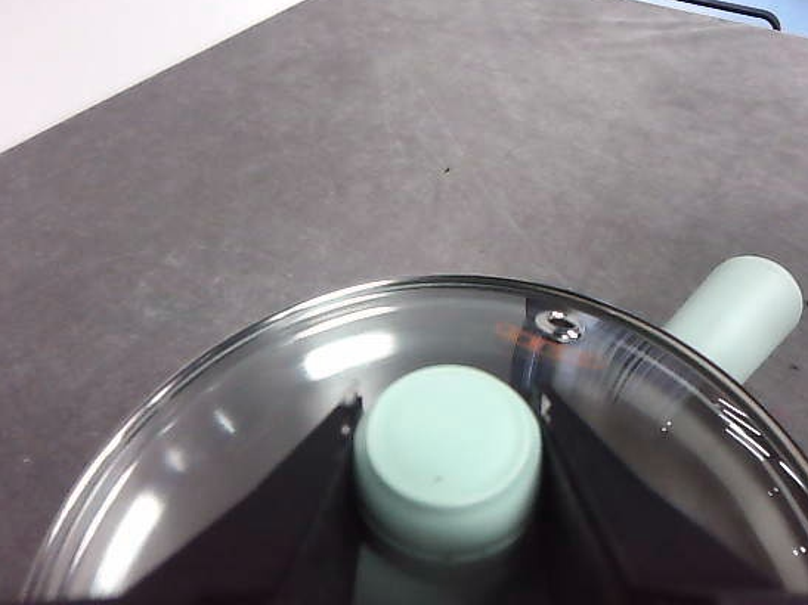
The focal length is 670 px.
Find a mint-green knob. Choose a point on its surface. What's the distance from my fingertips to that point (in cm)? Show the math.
Where the fingertips would meet: pixel (448, 386), depth ~ 13.3 cm
Mint-green knob: pixel (448, 443), depth ~ 10.5 cm
Ahead = object depth - fingertip depth = 10.5 - 13.3 = -2.8 cm
Right of the fingertips ~ 0.0 cm
Down from the fingertips ~ 0.3 cm
Total distance = sqrt(ahead**2 + right**2 + down**2) = sqrt((-2.8)**2 + 0.0**2 + 0.3**2) = 2.8 cm
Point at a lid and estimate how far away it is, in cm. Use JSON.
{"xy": [235, 412], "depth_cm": 16.2}
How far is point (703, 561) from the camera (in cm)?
7.1
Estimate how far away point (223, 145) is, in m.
0.506
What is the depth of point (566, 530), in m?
0.085
